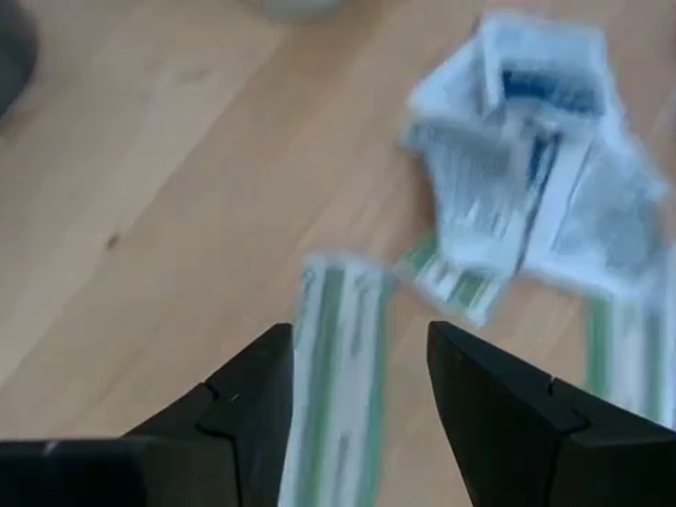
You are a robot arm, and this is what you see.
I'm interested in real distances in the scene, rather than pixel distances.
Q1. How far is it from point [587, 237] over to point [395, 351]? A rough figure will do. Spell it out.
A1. eight centimetres

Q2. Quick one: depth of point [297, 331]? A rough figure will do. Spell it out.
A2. fifteen centimetres

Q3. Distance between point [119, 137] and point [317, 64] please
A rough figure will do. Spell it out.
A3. seven centimetres

